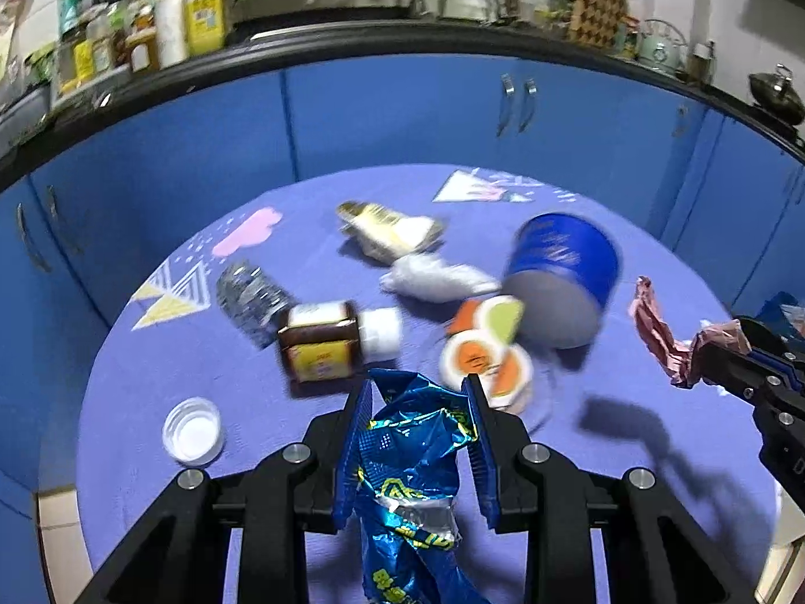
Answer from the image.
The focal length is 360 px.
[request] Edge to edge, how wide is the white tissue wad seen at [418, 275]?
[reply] 2.8 cm.
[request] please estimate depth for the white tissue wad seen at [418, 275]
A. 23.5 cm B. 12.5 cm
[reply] A
